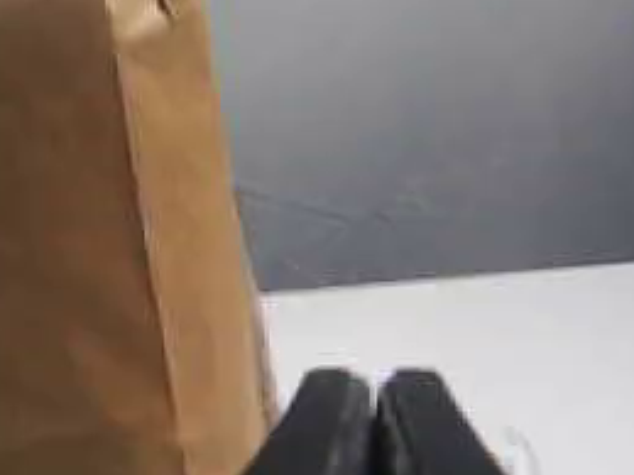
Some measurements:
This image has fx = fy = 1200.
Of the point at column 598, row 297 and the point at column 591, row 57, nearest the camera position is the point at column 598, row 297.
Depth comparison of the point at column 522, row 334 and the point at column 436, row 91: the farther is the point at column 436, row 91.
Between the point at column 343, row 331 and the point at column 255, row 8, the one more in the foreground is the point at column 343, row 331.
